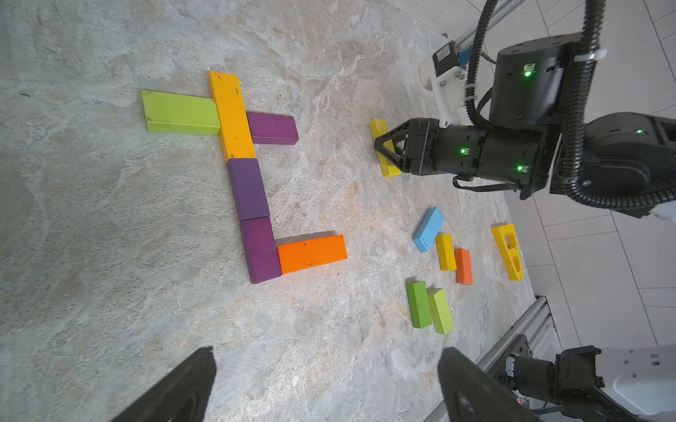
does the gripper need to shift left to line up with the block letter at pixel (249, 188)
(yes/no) yes
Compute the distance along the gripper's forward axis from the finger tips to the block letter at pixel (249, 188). 16.2 centimeters more.
